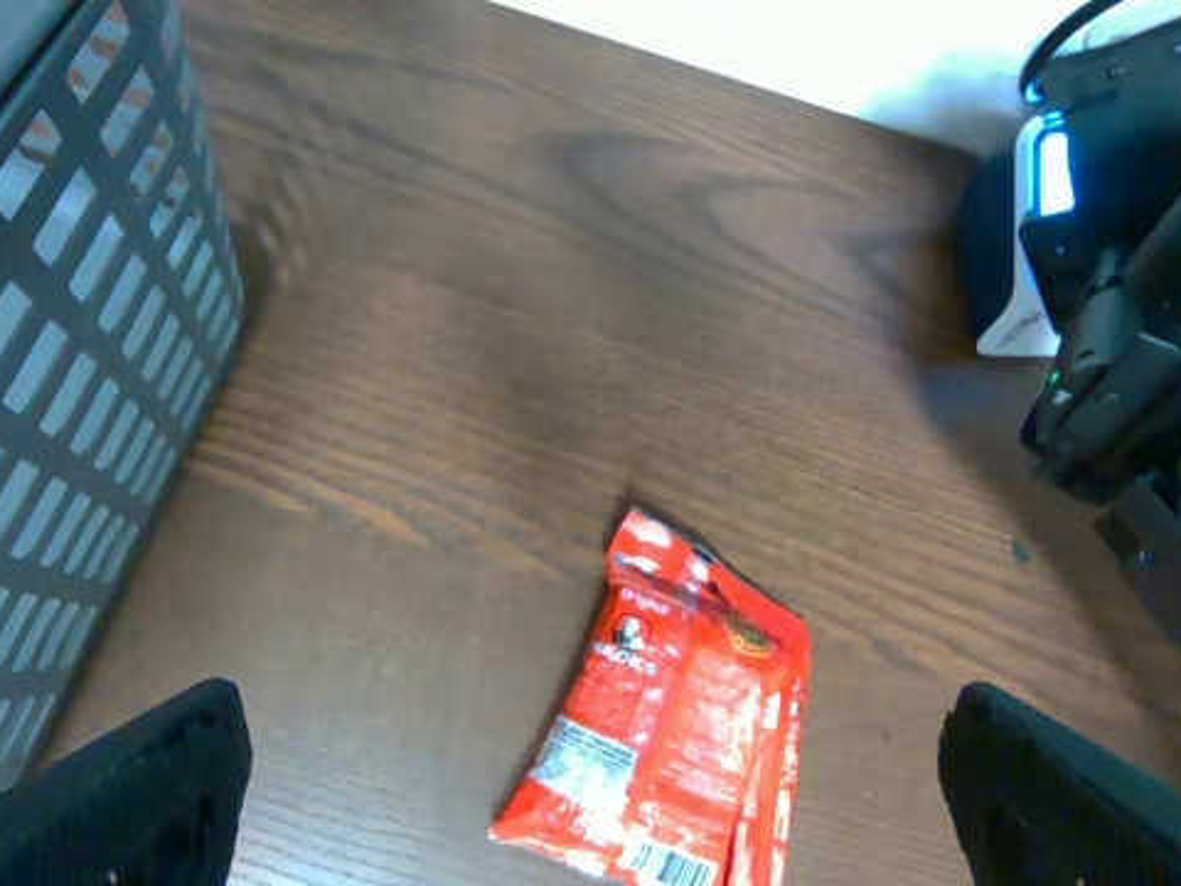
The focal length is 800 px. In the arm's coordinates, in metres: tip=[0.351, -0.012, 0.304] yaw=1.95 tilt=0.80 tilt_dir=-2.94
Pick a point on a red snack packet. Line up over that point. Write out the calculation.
Red snack packet: at (658, 791)
Where the gripper would land: (468, 718)
Gap right in the image: about 0.086 m
Gap up in the image: about -0.030 m
Image right, in the arm's axes = (cos(yaw), sin(yaw)) = (cos(1.95), sin(1.95)) = (-0.370, 0.929)
Image up, in the arm's axes = (-sin(yaw), cos(yaw)) = (-0.929, -0.370)
Move = gap right * image right + gap up * image up = 0.086 * (-0.370, 0.929) + (-0.030) * (-0.929, -0.370) = (-0.004, 0.091) m
New position = tip + move = (0.351, -0.012) + (-0.004, 0.091) = (0.347, 0.079) m
Length of the move = sqrt((-0.004)^2 + 0.091^2) = 0.091 m
Already lined up (within 0.02 m)? 0.091 >= 0.02, so no
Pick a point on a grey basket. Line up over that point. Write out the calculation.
Grey basket: at (23, 296)
Where the gripper would land: (468, 718)
Gap right in the image: about -0.127 m
Gap up in the image: about 0.101 m
Image right, in the arm's axes = (cos(yaw), sin(yaw)) = (cos(1.95), sin(1.95)) = (-0.370, 0.929)
Image up, in the arm's axes = (-sin(yaw), cos(yaw)) = (-0.929, -0.370)
Move = gap right * image right + gap up * image up = -0.127 * (-0.370, 0.929) + 0.101 * (-0.929, -0.370) = (-0.047, -0.155) m
New position = tip + move = (0.351, -0.012) + (-0.047, -0.155) = (0.304, -0.167) m
Length of the move = sqrt((-0.047)^2 + (-0.155)^2) = 0.162 m
Already lined up (within 0.02 m)? 0.162 >= 0.02, so no
